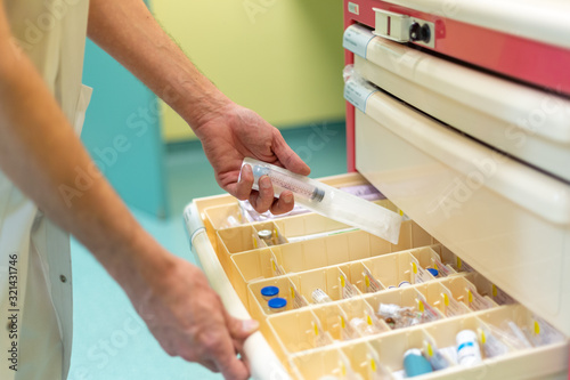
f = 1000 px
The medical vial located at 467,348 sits 1.26 m from the camera.
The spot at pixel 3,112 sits 1.12 m from the camera.
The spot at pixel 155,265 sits 1.17 m from the camera.
